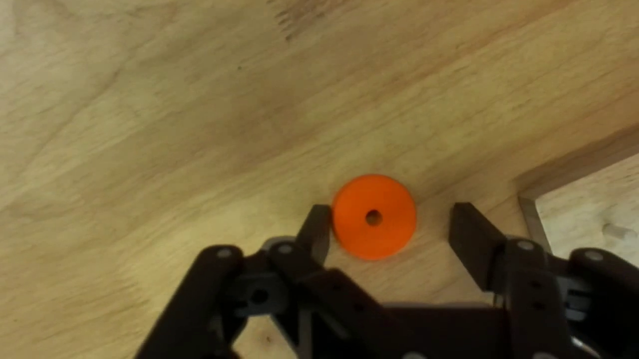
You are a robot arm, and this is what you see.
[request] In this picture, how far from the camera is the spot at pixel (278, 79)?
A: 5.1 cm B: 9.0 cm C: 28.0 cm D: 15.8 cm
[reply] D
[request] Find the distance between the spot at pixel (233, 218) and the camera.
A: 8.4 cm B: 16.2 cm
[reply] B
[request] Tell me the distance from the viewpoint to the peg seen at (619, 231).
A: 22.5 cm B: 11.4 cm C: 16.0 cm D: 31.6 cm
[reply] C
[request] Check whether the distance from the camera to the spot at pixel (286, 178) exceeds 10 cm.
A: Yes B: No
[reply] A
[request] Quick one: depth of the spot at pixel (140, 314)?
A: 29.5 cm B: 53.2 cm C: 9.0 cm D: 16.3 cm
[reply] D
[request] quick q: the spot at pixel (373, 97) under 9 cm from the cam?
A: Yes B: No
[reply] B
